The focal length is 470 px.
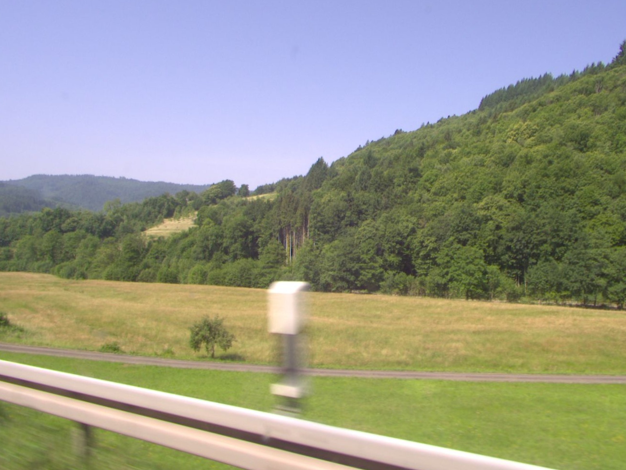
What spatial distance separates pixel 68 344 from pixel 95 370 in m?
12.7

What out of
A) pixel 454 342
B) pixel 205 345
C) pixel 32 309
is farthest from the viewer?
pixel 32 309

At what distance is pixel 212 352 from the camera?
5036 centimetres

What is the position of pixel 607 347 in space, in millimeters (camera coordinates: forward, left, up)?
(53014, -34571, -12690)

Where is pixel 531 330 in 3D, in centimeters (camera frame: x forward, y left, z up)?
(6386, -3062, -1271)

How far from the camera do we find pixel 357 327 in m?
64.7

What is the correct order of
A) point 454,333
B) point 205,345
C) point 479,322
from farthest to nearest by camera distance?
point 479,322 > point 454,333 > point 205,345

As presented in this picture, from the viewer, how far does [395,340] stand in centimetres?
5833

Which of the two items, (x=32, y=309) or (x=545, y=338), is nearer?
(x=545, y=338)

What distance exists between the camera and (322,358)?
51303mm

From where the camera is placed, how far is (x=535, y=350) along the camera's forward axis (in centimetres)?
5317

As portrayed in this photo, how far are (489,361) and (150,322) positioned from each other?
48733 millimetres

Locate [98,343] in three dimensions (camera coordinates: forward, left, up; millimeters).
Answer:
(57355, 25601, -12560)

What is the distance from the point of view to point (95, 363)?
44.6 m

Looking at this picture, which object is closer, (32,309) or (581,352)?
(581,352)

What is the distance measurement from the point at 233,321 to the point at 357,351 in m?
22.8

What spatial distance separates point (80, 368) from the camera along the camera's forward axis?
4179 cm

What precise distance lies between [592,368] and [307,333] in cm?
3334

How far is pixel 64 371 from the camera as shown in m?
39.7

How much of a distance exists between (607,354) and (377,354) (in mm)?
26037

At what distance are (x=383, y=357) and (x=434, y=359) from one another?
5.50 m

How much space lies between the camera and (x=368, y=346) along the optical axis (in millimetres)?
55437

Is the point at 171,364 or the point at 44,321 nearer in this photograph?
the point at 171,364
